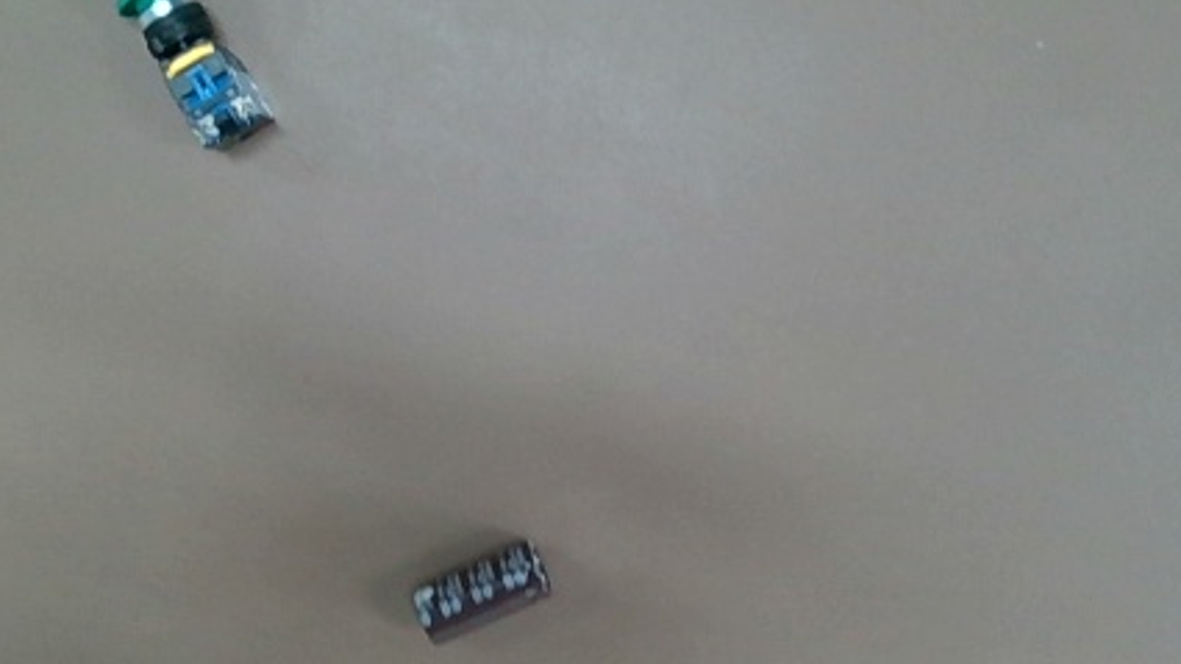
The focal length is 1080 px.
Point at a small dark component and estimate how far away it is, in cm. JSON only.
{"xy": [482, 590], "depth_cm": 50.9}
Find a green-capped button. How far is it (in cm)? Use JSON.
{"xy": [190, 54], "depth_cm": 47.0}
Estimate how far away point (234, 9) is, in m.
0.502
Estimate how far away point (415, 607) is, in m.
0.536
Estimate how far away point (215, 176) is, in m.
0.512
